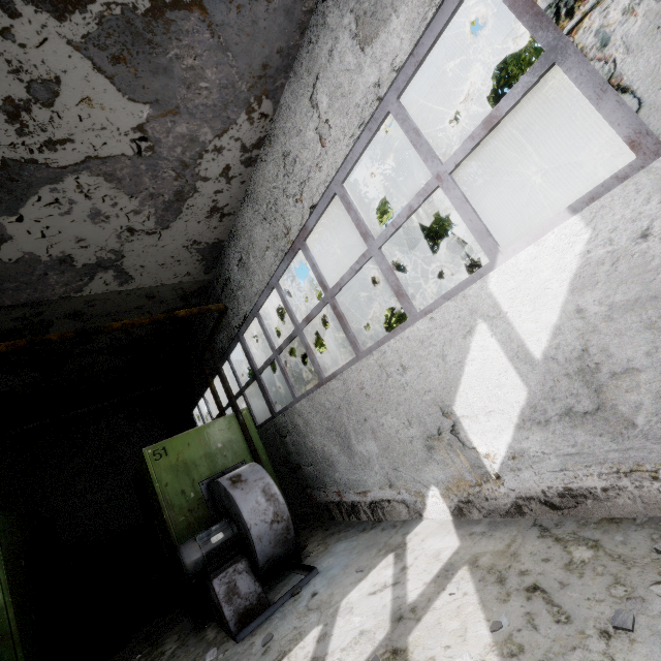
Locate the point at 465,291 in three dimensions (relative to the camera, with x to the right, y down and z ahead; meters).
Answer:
(1.53, -0.44, 3.76)

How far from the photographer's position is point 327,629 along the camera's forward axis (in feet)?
12.0

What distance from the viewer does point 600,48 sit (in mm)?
2508

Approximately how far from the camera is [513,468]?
3.80m

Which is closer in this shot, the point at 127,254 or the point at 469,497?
the point at 469,497

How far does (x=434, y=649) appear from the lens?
8.87 feet

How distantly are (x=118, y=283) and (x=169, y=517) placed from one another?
5265mm

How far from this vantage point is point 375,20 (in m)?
3.84

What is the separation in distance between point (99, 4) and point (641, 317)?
6.06 meters

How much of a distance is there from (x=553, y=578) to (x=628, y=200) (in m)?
3.16

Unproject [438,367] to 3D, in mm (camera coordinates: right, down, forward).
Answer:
(1394, 474, 4270)

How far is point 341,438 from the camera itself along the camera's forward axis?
631 cm

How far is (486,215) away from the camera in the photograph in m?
9.18

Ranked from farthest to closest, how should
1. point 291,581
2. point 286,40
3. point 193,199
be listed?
point 193,199
point 291,581
point 286,40

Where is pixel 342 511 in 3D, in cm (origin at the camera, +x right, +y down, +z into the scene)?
(25, 378, 689)

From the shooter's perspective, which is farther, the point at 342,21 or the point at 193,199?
the point at 193,199

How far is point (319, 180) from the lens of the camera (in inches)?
203

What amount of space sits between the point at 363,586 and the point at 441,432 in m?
2.16

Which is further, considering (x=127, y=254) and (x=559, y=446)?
(x=127, y=254)

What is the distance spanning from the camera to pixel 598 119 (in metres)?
7.06

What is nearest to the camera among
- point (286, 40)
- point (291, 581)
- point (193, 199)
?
point (286, 40)

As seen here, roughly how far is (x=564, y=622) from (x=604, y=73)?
4.08 metres

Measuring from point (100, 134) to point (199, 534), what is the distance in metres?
6.01
